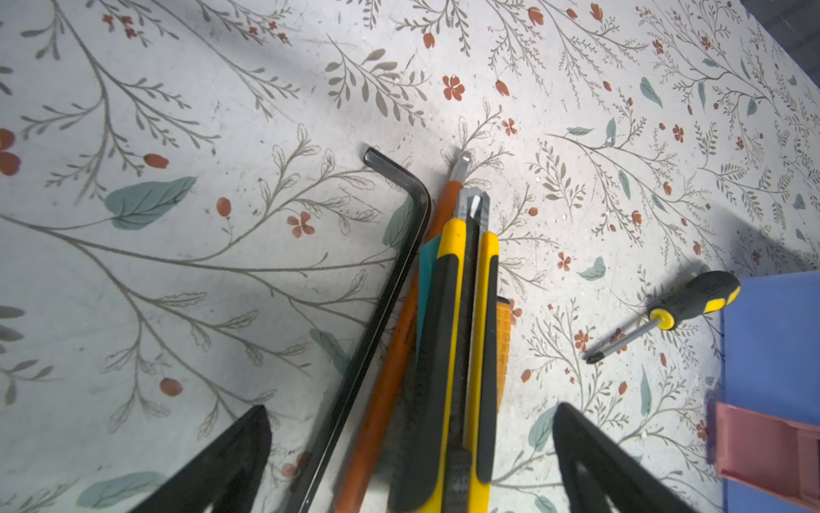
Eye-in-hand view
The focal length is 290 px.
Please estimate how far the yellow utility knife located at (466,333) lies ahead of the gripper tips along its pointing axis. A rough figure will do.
~4 centimeters
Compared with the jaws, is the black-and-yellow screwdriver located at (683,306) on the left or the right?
right
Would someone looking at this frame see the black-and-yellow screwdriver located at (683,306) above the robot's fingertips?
yes
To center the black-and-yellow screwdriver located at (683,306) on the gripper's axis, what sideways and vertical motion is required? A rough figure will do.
right by 20 centimeters, down by 4 centimeters
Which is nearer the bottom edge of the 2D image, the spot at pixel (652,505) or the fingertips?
the spot at pixel (652,505)
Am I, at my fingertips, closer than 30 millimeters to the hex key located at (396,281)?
no
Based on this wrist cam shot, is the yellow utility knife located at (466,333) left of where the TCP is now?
no
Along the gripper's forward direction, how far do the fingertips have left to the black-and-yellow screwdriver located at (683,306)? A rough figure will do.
~11 centimeters
